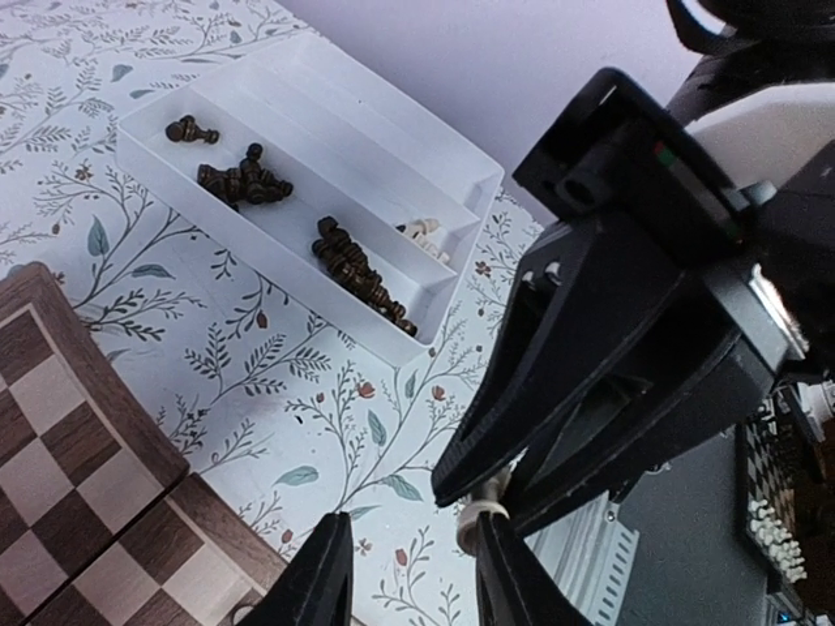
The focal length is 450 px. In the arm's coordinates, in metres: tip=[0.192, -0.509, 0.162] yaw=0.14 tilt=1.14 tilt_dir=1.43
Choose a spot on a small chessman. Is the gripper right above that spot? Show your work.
Small chessman: at (187, 131)
Spot straight below the gripper: (276, 549)
Gap right in the image ≈ -0.121 m
Gap up in the image ≈ 0.265 m
Image right, in the arm's axes = (cos(yaw), sin(yaw)) = (cos(0.14), sin(0.14)) = (0.990, 0.140)
Image up, in the arm's axes = (-sin(yaw), cos(yaw)) = (-0.140, 0.990)
Move = gap right × image right + gap up × image up = -0.121 × (0.990, 0.140) + 0.265 × (-0.140, 0.990) = (-0.157, 0.245) m
Target = tip + move = (0.192, -0.509) + (-0.157, 0.245) = (0.035, -0.264) m
Length of the move = √((-0.157)² + 0.245²) = 0.291 m
Lined up (within 0.02 m)? 0.291 ≥ 0.02, so no
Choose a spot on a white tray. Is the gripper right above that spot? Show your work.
White tray: at (369, 159)
Spot straight below the gripper: (276, 549)
Gap right in the image ≈ 0.031 m
Gap up in the image ≈ 0.314 m
Image right, in the arm's axes = (cos(yaw), sin(yaw)) = (cos(0.14), sin(0.14)) = (0.990, 0.140)
Image up, in the arm's axes = (-sin(yaw), cos(yaw)) = (-0.140, 0.990)
Move = gap right × image right + gap up × image up = 0.031 × (0.990, 0.140) + 0.314 × (-0.140, 0.990) = (-0.013, 0.315) m
Target = tip + move = (0.192, -0.509) + (-0.013, 0.315) = (0.179, -0.194) m
Length of the move = √((-0.013)² + 0.315²) = 0.315 m
Lined up (within 0.02 m)? 0.315 ≥ 0.02, so no
